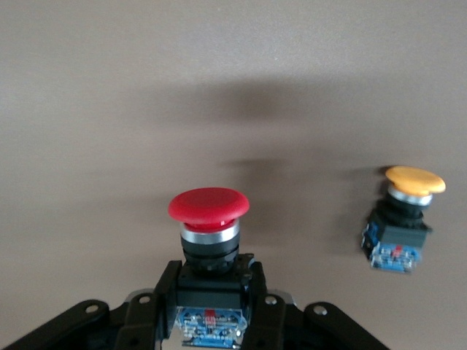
Question: To bring the camera into contact with one of the orange-yellow cap at (x=414, y=181) or the red-capped button at (x=208, y=208), which needs more travel?
Answer: The orange-yellow cap

Question: Suppose someone rolled the red-capped button at (x=208, y=208) directly at the orange-yellow cap at (x=414, y=181). Would it head toward the right or left of the photo?
Answer: Right

Question: To tow the red-capped button at (x=208, y=208) over to the orange-yellow cap at (x=414, y=181), which way should the robot drag it, right or left?
Answer: Right

Question: If the red-capped button at (x=208, y=208) and the orange-yellow cap at (x=414, y=181) swapped places, would the red-capped button at (x=208, y=208) end up farther from the camera than it is now?
Answer: Yes

